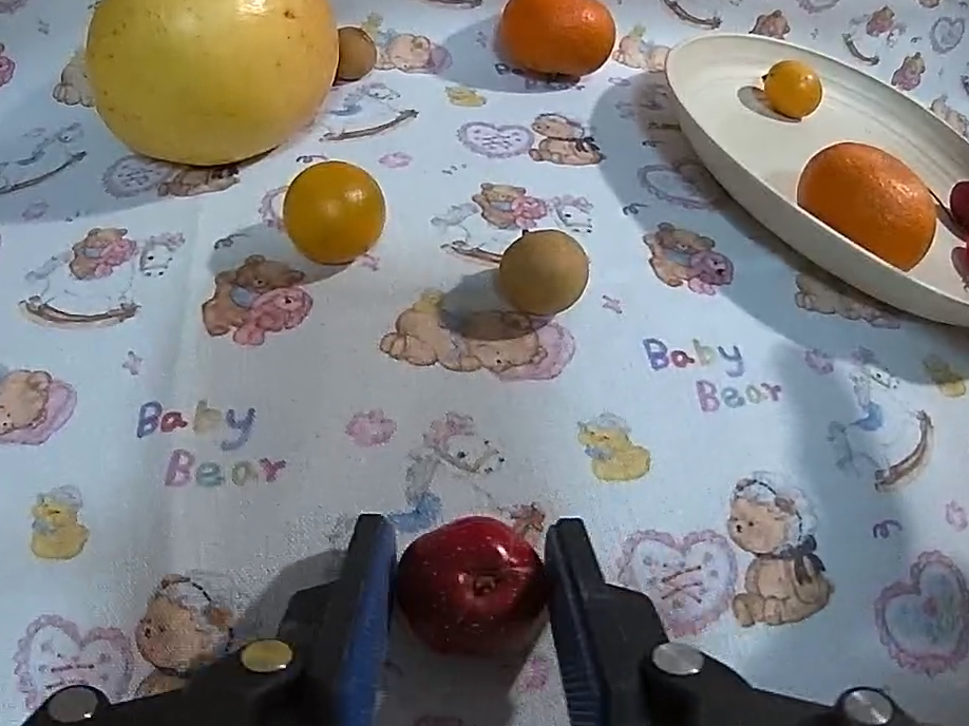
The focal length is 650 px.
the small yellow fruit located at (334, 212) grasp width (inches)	1.1
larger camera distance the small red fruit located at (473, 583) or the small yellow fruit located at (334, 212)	small yellow fruit
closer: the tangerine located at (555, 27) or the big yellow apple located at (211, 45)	big yellow apple
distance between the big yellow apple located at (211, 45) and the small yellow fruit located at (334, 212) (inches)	2.5
